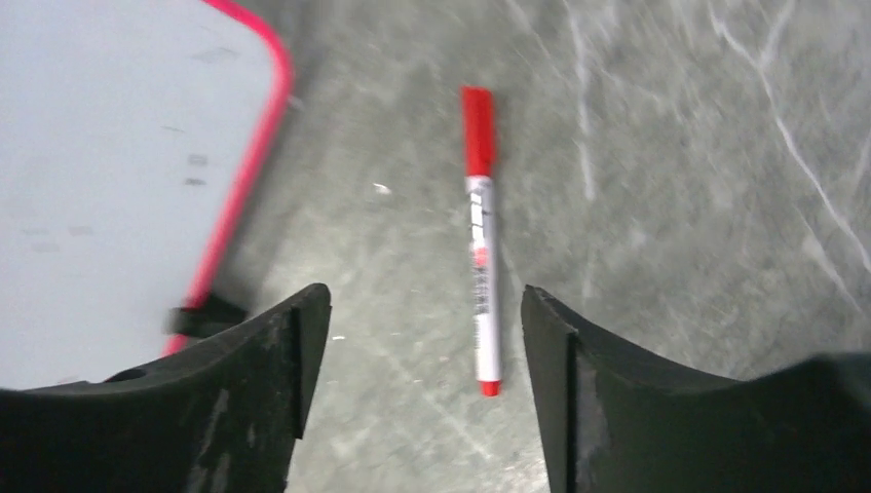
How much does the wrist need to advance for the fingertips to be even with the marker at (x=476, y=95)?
The marker at (x=476, y=95) is 9.9cm ahead.
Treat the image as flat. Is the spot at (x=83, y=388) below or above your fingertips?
In the image, the spot at (x=83, y=388) is below the fingertips.
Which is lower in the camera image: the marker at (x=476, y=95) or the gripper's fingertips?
In the camera image, the gripper's fingertips appear lower than the marker at (x=476, y=95).
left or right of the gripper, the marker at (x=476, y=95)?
My answer: right.
